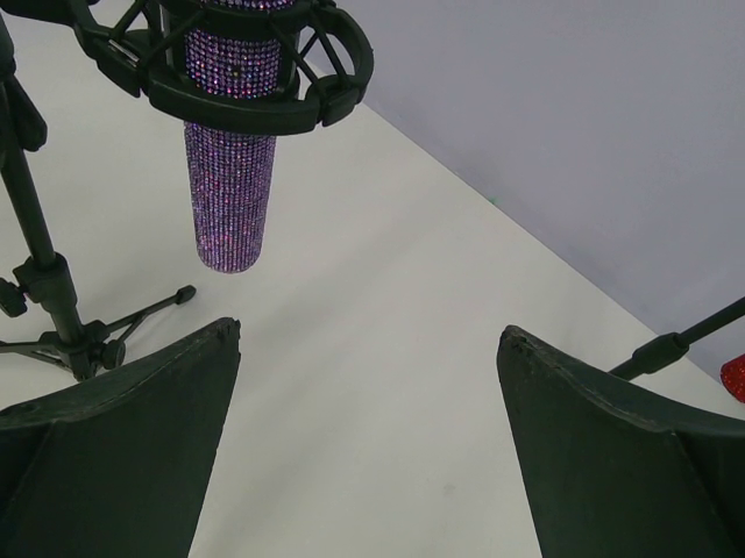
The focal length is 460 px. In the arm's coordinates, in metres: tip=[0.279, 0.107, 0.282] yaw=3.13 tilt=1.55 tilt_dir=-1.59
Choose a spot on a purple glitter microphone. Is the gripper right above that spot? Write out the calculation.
Purple glitter microphone: pixel (231, 163)
Where the gripper would land: (264, 508)
Error right in the picture ≈ -0.059 m
Error up in the picture ≈ 0.086 m
Picture right, in the arm's axes = (cos(yaw), sin(yaw)) = (cos(3.13), sin(3.13)) = (-1.000, 0.012)
Picture up, in the arm's axes = (-sin(yaw), cos(yaw)) = (-0.012, -1.000)
Move = error right × picture right + error up × picture up = -0.059 × (-1.000, 0.012) + 0.086 × (-0.012, -1.000) = (0.058, -0.087) m
Goal = tip + move = (0.279, 0.107) + (0.058, -0.087) = (0.337, 0.020) m
Length of the move = √(0.058² + (-0.087)²) = 0.105 m
Lined up (within 0.02 m)? 0.105 ≥ 0.02, so no
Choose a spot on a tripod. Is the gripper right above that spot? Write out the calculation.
Tripod: pixel (78, 348)
Where the gripper would land: (264, 508)
Error right in the picture ≈ -0.145 m
Error up in the picture ≈ 0.073 m
Picture right, in the arm's axes = (cos(yaw), sin(yaw)) = (cos(3.13), sin(3.13)) = (-1.000, 0.012)
Picture up, in the arm's axes = (-sin(yaw), cos(yaw)) = (-0.012, -1.000)
Move = error right × picture right + error up × picture up = -0.145 × (-1.000, 0.012) + 0.073 × (-0.012, -1.000) = (0.144, -0.075) m
Goal = tip + move = (0.279, 0.107) + (0.144, -0.075) = (0.423, 0.032) m
Length of the move = √(0.144² + (-0.075)²) = 0.162 m
Lined up (within 0.02 m)? 0.162 ≥ 0.02, so no
